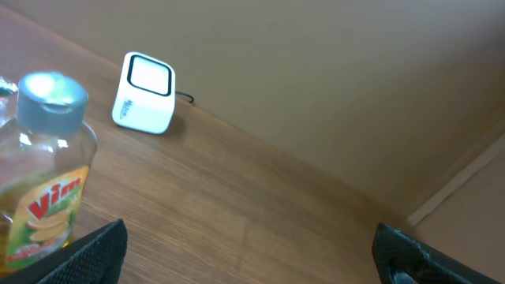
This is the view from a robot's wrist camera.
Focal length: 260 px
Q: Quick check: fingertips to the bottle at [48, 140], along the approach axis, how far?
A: 0.061 metres
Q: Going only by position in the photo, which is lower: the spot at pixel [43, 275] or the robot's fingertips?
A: the spot at pixel [43, 275]
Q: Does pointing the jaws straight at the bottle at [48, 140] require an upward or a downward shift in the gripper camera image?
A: up
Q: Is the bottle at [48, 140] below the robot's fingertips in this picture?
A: no
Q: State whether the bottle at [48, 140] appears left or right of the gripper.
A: left
